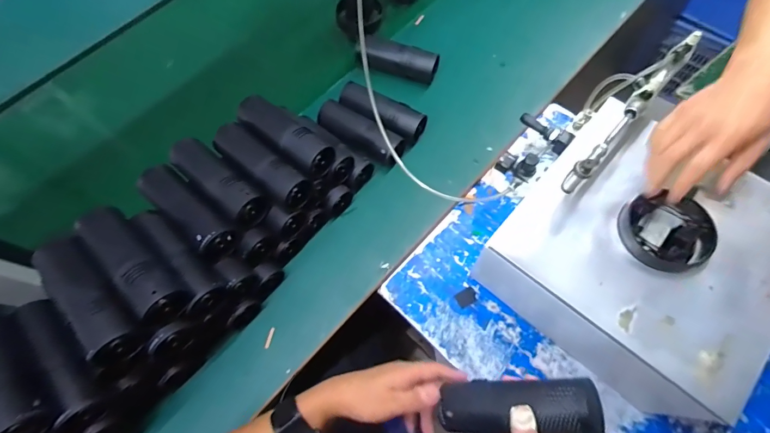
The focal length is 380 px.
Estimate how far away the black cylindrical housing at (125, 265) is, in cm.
45.1
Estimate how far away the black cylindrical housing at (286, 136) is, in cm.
56.9
